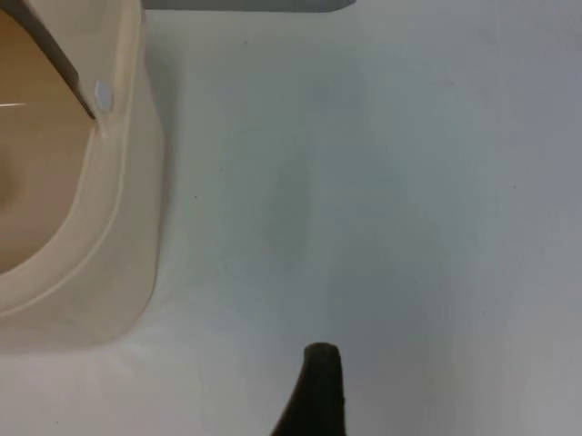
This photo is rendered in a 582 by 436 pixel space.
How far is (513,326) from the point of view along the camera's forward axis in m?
0.39

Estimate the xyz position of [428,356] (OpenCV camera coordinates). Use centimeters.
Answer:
(9.5, 8.4, 38.2)

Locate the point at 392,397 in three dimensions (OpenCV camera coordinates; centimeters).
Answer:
(6.8, 10.9, 37.2)

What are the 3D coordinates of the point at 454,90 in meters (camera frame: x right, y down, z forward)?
(0.140, -0.123, 0.475)

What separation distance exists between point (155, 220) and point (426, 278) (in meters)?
0.21

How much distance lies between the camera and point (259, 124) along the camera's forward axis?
47.4cm

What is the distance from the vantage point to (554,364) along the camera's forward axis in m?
0.37

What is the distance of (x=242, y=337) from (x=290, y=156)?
0.510ft

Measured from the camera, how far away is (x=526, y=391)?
14.50 inches

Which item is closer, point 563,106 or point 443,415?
point 443,415

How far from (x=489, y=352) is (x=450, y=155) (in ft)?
0.52

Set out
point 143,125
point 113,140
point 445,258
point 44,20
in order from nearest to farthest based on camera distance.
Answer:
point 44,20
point 113,140
point 143,125
point 445,258

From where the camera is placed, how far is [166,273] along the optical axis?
1.379 ft

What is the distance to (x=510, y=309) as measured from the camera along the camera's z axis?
39.2 cm

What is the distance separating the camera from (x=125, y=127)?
1.014ft

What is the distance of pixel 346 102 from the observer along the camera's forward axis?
1.567ft

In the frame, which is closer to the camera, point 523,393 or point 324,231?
point 523,393

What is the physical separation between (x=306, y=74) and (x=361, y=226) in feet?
0.52

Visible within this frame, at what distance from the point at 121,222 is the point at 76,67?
0.277 feet

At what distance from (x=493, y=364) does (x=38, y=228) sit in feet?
1.16

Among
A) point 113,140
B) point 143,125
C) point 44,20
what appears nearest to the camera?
point 44,20

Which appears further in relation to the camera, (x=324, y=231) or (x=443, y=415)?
(x=324, y=231)

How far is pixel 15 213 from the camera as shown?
449 mm
